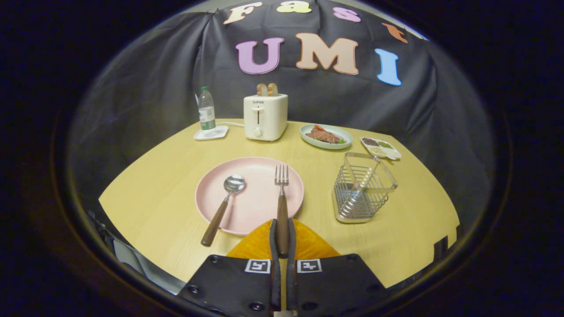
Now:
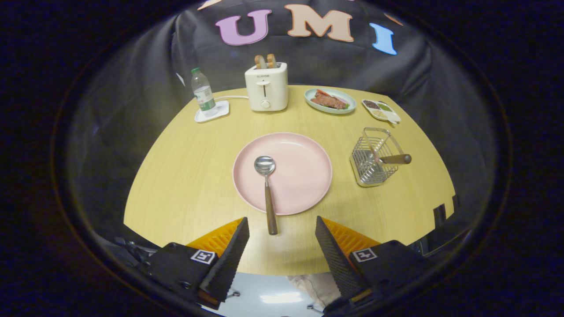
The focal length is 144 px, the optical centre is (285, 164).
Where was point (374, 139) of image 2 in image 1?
[360, 169]
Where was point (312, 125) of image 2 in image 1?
[300, 156]
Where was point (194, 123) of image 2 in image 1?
[192, 139]
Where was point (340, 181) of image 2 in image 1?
[315, 212]
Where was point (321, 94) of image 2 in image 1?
[318, 129]
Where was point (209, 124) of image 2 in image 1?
[204, 143]
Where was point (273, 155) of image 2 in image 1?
[247, 176]
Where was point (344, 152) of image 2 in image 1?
[328, 186]
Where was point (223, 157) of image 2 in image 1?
[201, 172]
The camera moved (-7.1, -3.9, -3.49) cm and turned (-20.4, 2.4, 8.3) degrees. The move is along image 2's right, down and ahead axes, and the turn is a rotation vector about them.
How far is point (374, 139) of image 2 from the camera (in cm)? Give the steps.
Match in image 1: (360, 169)
Lens distortion: too large to triangulate
Depth ~ 29.4 cm
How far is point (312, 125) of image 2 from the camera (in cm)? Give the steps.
Match in image 1: (300, 156)
Lens distortion: too large to triangulate
Depth ~ 41.8 cm
